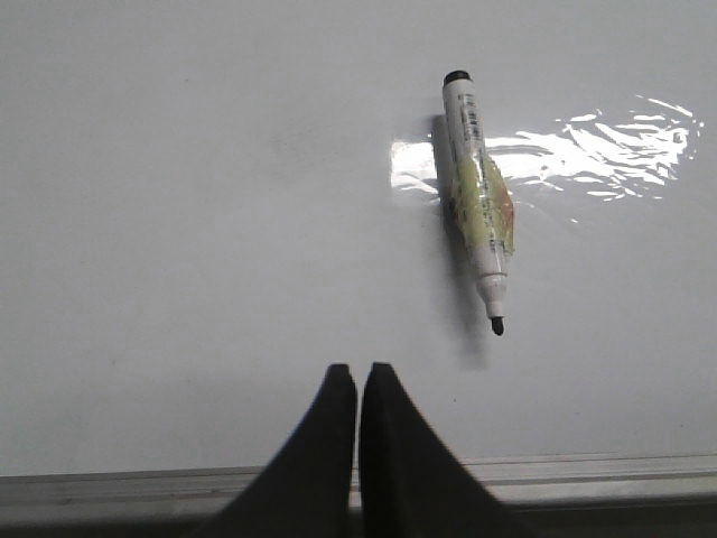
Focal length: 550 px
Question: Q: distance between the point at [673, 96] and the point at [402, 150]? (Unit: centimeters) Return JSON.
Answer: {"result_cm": 14.9}

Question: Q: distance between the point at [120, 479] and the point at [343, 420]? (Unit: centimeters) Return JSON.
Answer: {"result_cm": 18.4}

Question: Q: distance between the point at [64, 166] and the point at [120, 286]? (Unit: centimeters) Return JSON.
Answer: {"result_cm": 7.0}

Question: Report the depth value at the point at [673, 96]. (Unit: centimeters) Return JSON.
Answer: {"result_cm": 29.8}

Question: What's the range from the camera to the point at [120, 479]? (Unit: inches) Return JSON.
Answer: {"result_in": 9.0}

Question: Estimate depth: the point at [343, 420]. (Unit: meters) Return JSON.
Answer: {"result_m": 0.088}

